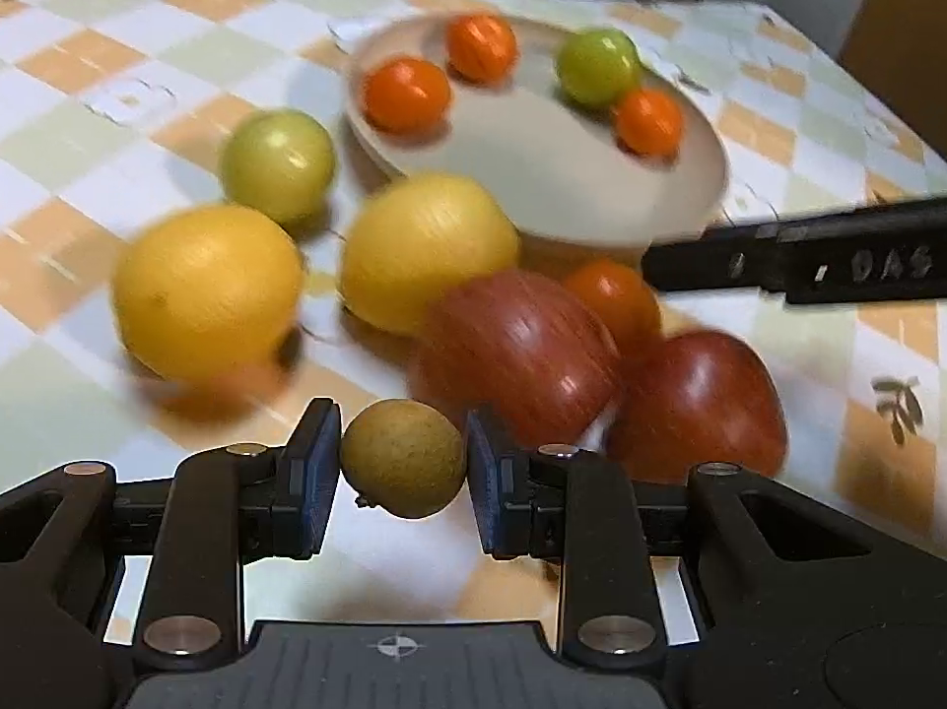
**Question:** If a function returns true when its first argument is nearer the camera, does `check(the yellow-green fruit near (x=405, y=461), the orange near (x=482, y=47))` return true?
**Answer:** yes

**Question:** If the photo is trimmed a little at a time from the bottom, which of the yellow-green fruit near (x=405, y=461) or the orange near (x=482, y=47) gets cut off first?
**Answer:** the yellow-green fruit

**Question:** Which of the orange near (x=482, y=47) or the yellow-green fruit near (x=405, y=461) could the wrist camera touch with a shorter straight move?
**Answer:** the yellow-green fruit

